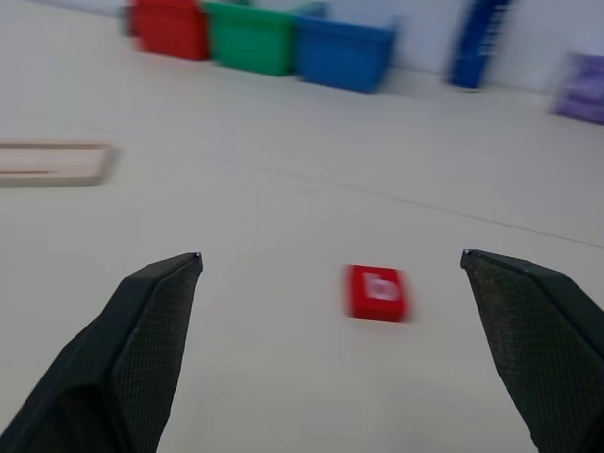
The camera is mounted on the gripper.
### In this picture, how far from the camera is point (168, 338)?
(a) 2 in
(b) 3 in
(b)

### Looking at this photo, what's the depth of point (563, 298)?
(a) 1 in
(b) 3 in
(b)

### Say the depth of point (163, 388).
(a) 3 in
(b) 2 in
(a)

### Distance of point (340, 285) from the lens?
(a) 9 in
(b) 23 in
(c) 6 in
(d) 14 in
(a)

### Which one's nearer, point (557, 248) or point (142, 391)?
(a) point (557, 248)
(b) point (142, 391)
(b)

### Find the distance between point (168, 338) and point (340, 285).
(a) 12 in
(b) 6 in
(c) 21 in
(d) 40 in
(b)

